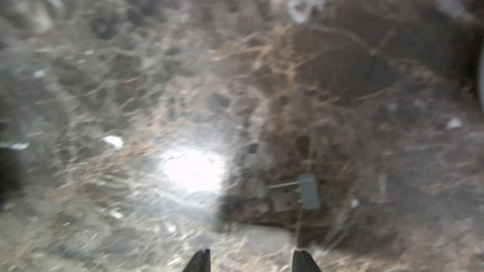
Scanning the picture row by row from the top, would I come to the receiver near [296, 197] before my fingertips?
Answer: Yes.
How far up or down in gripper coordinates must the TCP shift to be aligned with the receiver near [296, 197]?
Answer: Up 24mm.
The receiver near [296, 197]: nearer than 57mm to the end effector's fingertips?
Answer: Yes.
